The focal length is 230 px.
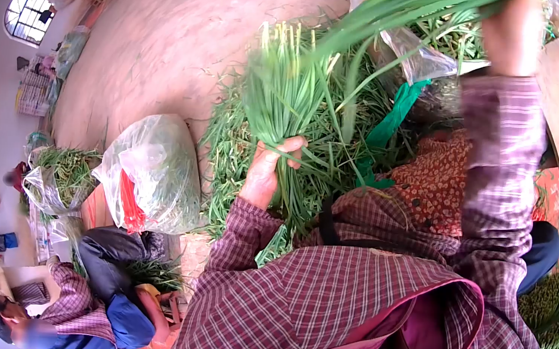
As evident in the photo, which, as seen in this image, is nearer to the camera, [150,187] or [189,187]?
[150,187]

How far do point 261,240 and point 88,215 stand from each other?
3.973 feet

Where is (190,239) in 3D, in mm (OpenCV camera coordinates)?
(-416, 307, 1000)

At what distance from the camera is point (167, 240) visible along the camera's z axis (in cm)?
105.6

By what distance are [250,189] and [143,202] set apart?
0.515 meters

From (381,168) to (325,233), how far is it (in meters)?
0.339

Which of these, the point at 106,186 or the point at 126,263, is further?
the point at 126,263

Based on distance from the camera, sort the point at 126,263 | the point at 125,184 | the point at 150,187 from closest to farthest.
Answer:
1. the point at 150,187
2. the point at 125,184
3. the point at 126,263

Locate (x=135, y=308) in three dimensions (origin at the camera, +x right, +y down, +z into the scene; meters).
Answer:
(-0.573, 0.538, 0.671)

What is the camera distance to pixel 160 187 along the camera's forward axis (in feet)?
2.264

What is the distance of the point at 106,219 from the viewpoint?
3.009 ft

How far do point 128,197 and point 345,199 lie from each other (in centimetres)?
73.6

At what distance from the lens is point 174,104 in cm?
117.4

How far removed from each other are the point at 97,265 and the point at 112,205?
0.266m

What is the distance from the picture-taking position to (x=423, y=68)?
347 mm

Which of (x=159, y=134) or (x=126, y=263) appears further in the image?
(x=126, y=263)

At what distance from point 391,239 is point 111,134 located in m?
1.914

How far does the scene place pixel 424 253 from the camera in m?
0.326

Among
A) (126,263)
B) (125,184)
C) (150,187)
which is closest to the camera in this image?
(150,187)

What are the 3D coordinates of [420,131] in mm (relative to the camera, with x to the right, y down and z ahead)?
(472, -143, 658)

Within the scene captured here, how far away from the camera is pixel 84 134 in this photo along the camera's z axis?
1753 millimetres

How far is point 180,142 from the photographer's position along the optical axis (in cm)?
81.8

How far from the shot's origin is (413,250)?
335mm
